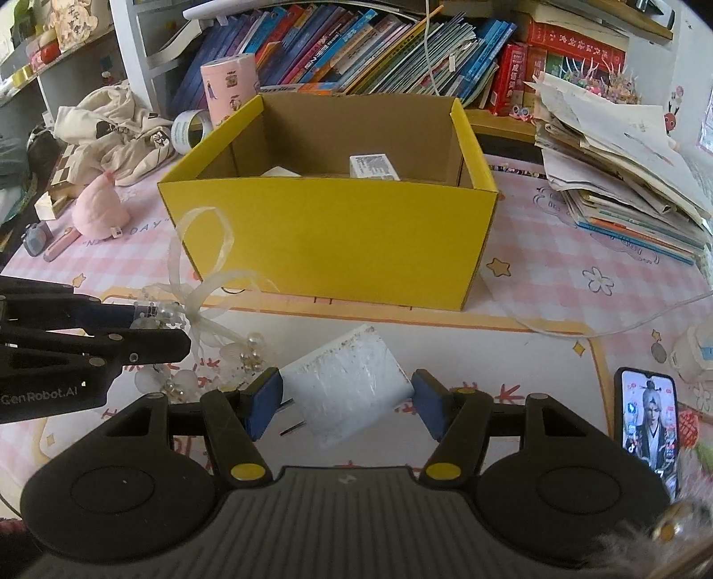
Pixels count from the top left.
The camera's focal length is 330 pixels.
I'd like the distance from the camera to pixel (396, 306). around 28.3 cm
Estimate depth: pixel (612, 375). around 22.0 cm
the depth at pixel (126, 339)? around 13.0 cm
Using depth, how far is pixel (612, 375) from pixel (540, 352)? around 8.3 cm
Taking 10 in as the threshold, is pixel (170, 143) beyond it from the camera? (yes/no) yes
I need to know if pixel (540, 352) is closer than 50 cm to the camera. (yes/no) yes
